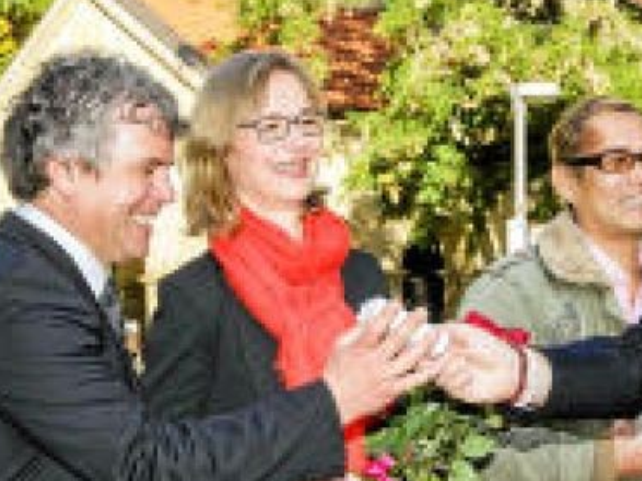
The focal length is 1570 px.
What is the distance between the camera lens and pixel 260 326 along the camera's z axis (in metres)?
3.60

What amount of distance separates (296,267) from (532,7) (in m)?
22.9

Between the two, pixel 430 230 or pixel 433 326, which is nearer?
pixel 433 326

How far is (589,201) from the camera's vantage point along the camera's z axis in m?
4.47

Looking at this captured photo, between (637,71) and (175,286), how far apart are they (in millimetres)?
21089

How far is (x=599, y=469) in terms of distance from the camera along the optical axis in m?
4.06

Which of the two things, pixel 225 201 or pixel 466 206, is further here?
pixel 466 206

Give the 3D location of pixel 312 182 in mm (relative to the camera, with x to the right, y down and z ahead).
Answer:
(-19, -137, 3763)

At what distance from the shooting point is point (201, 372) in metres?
3.55

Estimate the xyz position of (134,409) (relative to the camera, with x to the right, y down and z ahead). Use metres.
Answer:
(-0.34, 0.31, 2.84)

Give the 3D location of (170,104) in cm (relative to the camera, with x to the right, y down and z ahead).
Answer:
(-31, -28, 329)

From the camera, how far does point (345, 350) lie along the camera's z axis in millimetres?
2803

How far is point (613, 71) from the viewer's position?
23990 millimetres

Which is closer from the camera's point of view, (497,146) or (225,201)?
(225,201)

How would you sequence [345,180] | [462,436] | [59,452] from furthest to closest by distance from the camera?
[345,180], [462,436], [59,452]

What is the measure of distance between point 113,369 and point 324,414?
0.44 meters

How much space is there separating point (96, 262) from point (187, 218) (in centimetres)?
87

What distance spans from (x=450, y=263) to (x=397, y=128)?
6913 mm

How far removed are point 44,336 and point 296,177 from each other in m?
1.03

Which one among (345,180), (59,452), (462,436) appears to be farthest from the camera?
(345,180)

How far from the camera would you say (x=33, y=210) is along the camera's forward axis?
3142 millimetres

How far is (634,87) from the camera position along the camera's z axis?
2381 centimetres

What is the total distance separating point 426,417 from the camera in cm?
349
